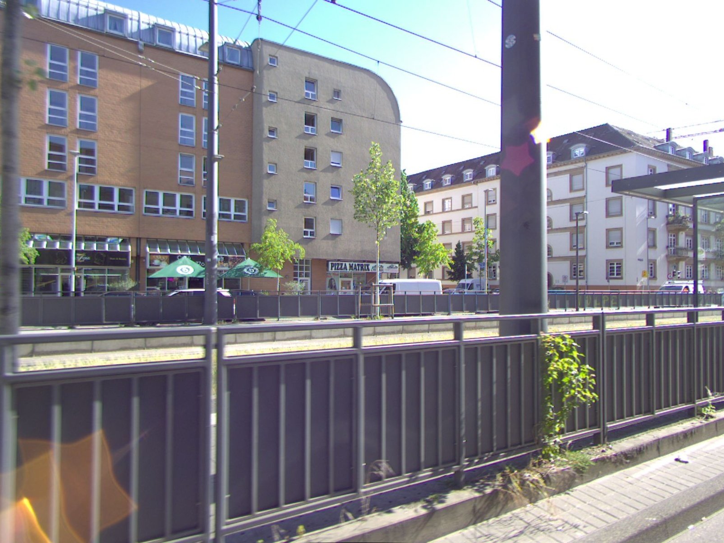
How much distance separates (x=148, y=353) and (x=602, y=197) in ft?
164

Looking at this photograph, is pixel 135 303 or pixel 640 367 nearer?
pixel 640 367

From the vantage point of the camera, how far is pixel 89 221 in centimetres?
2873

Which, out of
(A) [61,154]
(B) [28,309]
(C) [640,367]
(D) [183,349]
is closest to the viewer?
(C) [640,367]

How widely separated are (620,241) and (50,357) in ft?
165

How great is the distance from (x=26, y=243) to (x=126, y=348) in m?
18.0

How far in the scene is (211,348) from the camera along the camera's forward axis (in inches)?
361

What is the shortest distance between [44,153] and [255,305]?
22.8 meters

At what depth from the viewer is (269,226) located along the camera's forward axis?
2840cm

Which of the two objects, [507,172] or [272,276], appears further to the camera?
[272,276]

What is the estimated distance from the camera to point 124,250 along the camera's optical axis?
29258 millimetres

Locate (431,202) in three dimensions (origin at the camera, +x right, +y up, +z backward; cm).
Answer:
(1031, 983, -6661)

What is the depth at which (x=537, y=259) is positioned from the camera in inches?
135

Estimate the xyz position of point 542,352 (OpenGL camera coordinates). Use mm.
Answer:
(1216, -523, -3008)

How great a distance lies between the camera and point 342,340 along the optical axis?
10.5 meters

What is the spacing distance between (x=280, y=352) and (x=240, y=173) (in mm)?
27525

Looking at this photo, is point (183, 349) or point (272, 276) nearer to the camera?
point (183, 349)

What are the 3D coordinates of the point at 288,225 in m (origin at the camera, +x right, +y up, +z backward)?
(-5.81, 3.51, -35.00)

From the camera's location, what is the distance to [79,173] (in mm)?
28458

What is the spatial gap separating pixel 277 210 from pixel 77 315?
2346 cm

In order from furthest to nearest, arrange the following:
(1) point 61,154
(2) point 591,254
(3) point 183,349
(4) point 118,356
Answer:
(2) point 591,254, (1) point 61,154, (3) point 183,349, (4) point 118,356

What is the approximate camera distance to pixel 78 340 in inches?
359

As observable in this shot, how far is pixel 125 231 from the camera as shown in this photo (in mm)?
29729
